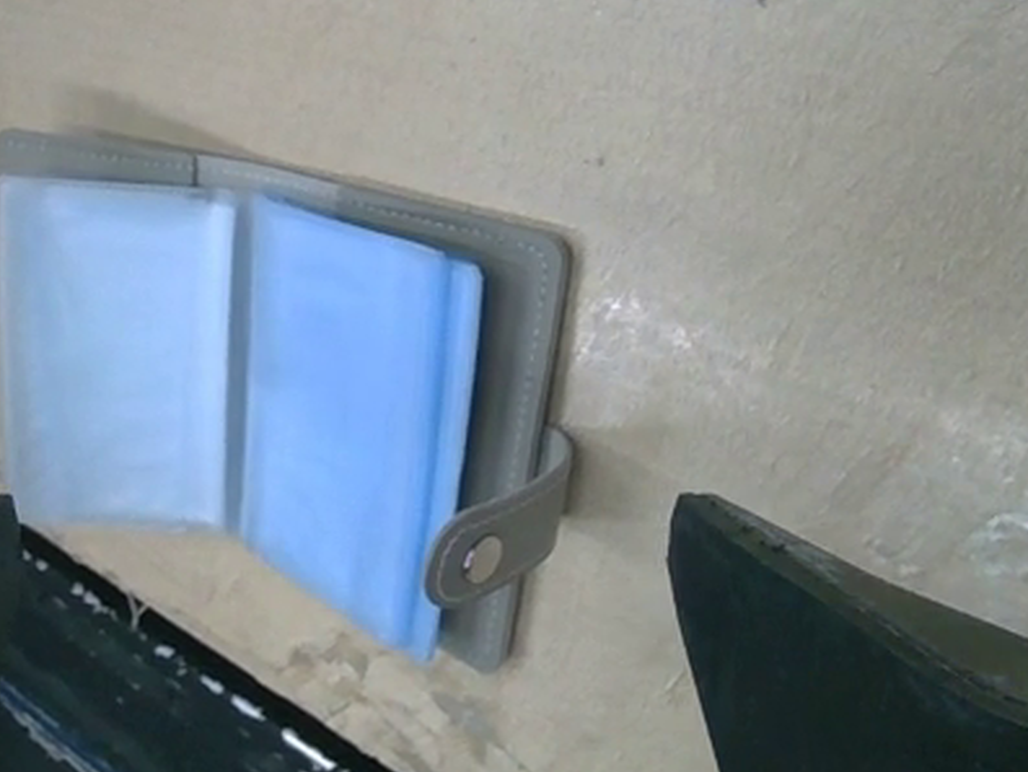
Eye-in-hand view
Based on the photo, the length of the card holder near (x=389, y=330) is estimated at 5.5 inches.
